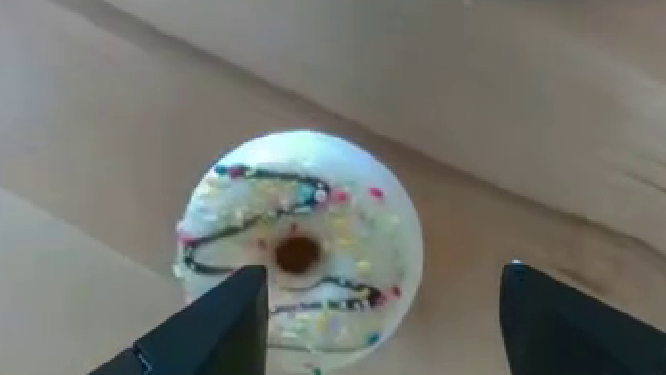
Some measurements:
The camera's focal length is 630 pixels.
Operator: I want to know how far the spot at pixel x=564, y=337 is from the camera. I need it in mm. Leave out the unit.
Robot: 84
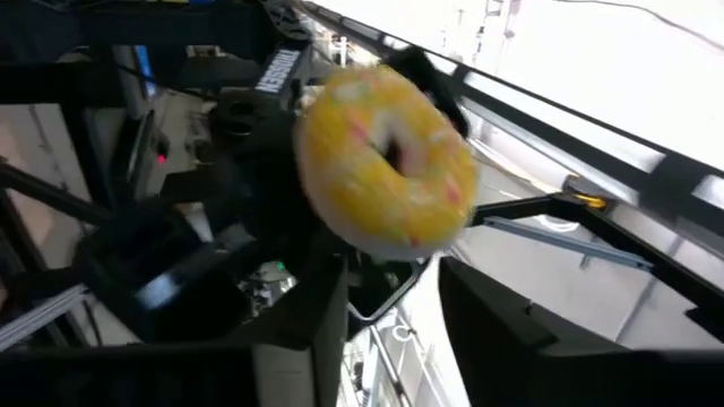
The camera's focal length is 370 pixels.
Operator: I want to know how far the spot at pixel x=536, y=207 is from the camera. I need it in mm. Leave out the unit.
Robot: 754
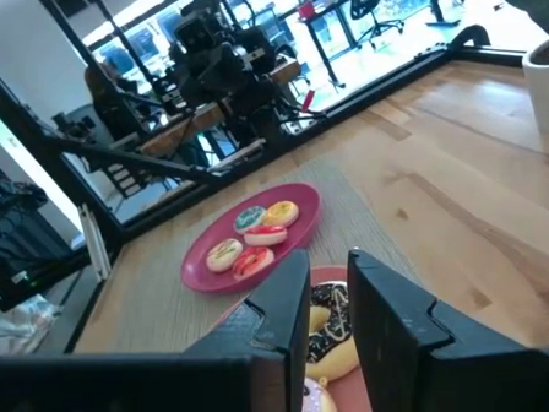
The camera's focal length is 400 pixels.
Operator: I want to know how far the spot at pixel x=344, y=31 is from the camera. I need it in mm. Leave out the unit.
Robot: 4383
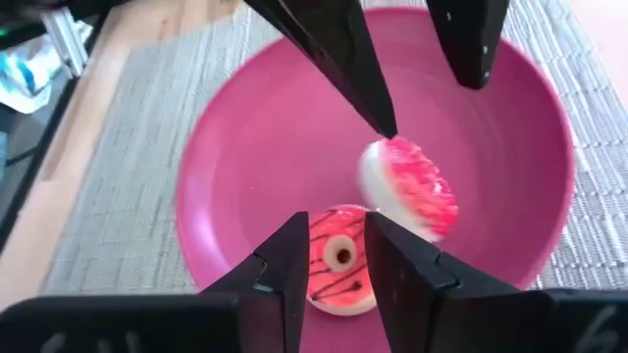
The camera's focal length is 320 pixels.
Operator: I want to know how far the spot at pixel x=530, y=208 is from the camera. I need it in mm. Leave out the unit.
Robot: 129
